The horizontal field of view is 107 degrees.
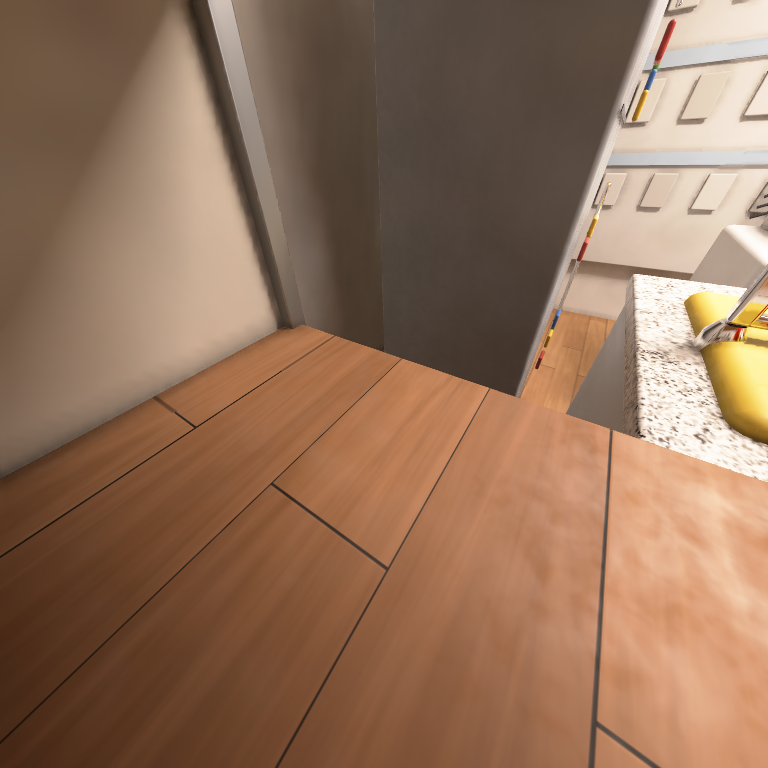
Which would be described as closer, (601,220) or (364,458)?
(364,458)

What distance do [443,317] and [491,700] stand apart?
3.158ft

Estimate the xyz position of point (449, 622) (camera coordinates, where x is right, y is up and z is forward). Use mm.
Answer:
(46, -166, 197)

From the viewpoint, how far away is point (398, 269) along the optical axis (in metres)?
1.01

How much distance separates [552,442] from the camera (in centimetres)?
31.3

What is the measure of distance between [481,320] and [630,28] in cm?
61.8

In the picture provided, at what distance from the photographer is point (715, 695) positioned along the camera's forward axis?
0.549ft

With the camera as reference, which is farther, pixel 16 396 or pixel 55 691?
pixel 16 396

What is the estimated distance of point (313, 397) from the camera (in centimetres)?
38.2

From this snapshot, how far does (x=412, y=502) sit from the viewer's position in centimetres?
26.4

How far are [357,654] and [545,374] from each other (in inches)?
78.21

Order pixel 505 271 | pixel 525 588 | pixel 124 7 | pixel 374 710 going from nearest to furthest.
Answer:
pixel 374 710, pixel 525 588, pixel 124 7, pixel 505 271

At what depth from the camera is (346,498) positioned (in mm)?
269

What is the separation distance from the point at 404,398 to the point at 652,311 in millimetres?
656

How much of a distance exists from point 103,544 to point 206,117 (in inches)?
18.58

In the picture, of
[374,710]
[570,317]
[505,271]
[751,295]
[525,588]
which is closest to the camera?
[374,710]

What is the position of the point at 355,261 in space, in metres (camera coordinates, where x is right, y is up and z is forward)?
(-0.148, 0.636, 1.462)

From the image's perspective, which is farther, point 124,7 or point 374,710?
point 124,7

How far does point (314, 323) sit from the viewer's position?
136.4cm

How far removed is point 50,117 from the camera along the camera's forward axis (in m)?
0.25

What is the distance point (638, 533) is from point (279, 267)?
550 mm

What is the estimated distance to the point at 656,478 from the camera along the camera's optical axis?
276 mm

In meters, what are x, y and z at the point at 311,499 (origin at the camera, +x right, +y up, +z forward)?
(-0.069, -0.110, 0.269)
